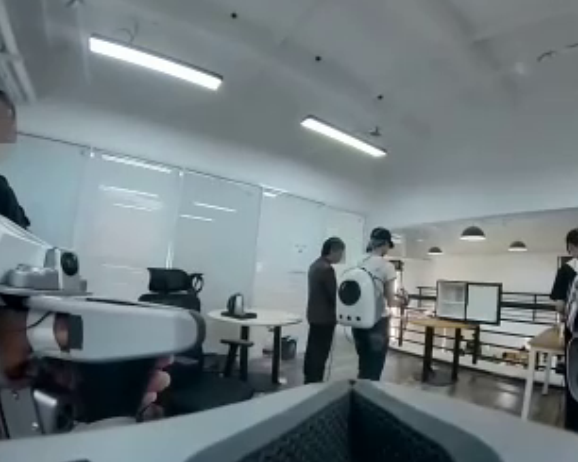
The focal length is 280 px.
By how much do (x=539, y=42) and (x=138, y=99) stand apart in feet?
14.927

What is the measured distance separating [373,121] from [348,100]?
2.123 feet

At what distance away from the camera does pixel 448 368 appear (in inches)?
122.89

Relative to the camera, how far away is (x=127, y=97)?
10.672ft

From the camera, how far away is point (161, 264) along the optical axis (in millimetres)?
3372

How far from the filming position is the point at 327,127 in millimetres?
3130

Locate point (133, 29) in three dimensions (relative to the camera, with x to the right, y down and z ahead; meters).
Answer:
(-1.873, -2.266, 2.851)

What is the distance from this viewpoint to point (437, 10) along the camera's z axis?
2152 mm

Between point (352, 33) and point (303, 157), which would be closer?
point (352, 33)

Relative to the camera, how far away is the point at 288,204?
424.0 cm

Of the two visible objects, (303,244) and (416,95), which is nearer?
(416,95)

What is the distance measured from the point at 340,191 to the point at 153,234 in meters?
2.879

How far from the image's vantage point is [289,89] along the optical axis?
369.7 cm

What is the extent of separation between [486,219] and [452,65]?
2.090 meters

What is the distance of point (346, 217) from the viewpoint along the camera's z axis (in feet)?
15.580

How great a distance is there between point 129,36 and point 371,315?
13.015 ft

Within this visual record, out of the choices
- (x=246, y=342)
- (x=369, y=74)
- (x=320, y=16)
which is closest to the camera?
(x=246, y=342)

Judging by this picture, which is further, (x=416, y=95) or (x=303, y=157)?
(x=303, y=157)

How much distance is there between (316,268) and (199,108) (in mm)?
2605

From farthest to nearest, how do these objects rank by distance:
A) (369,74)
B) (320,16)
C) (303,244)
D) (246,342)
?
(303,244) → (369,74) → (320,16) → (246,342)

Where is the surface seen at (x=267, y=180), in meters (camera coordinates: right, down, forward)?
(-0.316, -0.721, 4.106)

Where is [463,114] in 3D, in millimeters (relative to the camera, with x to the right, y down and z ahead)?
(2411, -1739, 3436)

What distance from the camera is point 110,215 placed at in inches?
123.78
